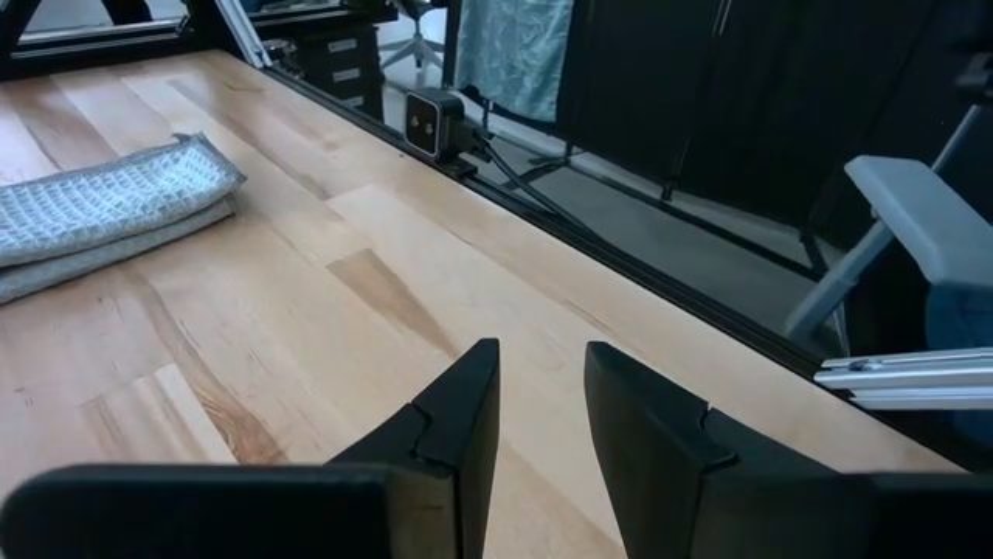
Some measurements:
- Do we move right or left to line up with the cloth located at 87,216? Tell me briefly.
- To center on the cloth located at 87,216, the arm must translate left.
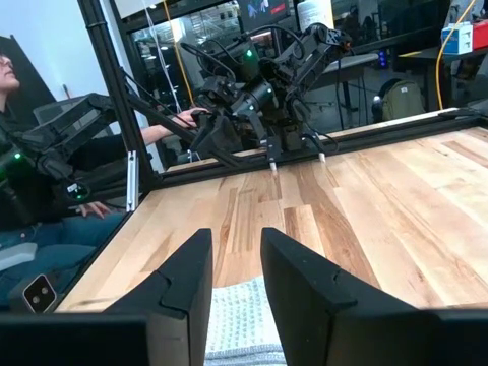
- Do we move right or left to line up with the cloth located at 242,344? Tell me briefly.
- To center on the cloth located at 242,344, the arm must translate right.
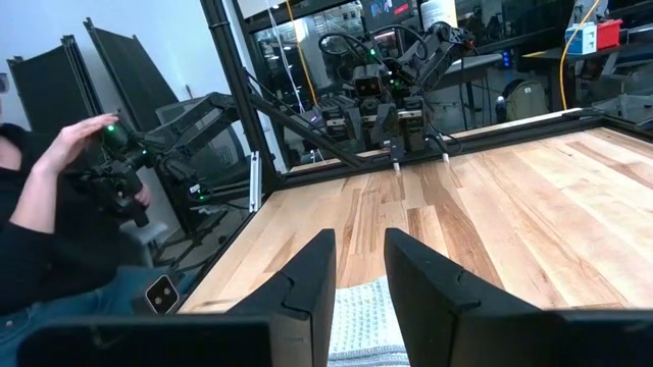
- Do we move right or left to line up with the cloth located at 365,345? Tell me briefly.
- To center on the cloth located at 365,345, the arm must translate right.
